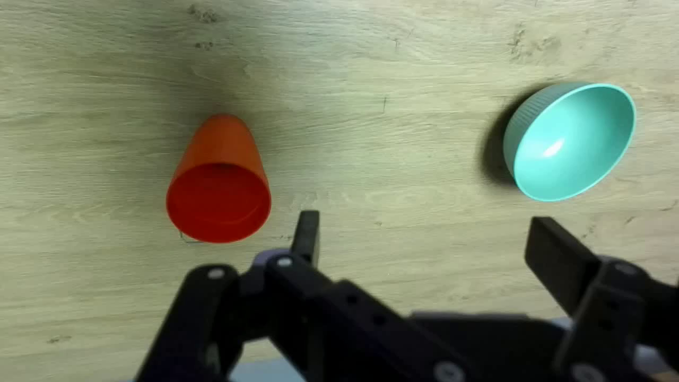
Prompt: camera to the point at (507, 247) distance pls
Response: 62.1 cm

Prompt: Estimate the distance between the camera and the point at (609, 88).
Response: 43.1 cm

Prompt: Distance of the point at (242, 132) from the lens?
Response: 37.5 cm

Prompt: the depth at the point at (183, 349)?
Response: 8.2 cm

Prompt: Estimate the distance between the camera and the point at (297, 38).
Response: 38.4 cm

